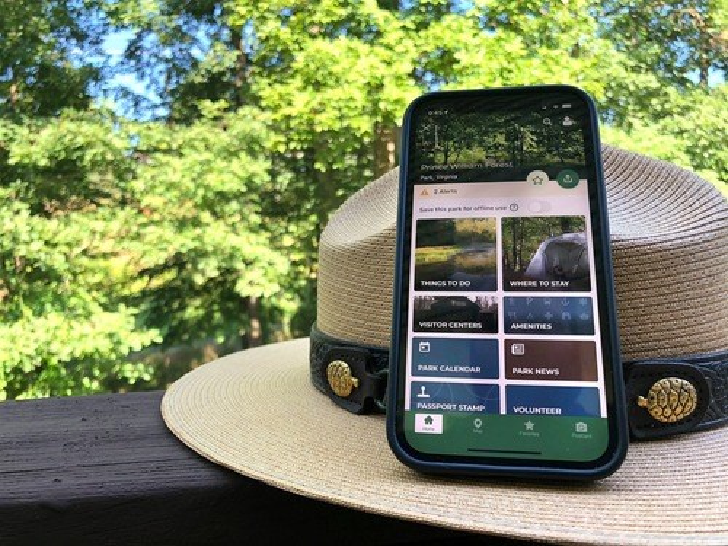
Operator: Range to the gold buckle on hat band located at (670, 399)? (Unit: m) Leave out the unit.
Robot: 0.434
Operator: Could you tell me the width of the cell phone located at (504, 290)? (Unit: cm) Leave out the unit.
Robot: 8.3
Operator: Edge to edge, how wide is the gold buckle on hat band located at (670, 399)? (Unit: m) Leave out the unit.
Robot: 0.023
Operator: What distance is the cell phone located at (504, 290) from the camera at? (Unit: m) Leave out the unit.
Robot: 0.424
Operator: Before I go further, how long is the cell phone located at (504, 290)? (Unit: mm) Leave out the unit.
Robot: 145
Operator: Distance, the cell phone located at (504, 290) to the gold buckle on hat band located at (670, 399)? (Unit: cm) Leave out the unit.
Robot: 7.8
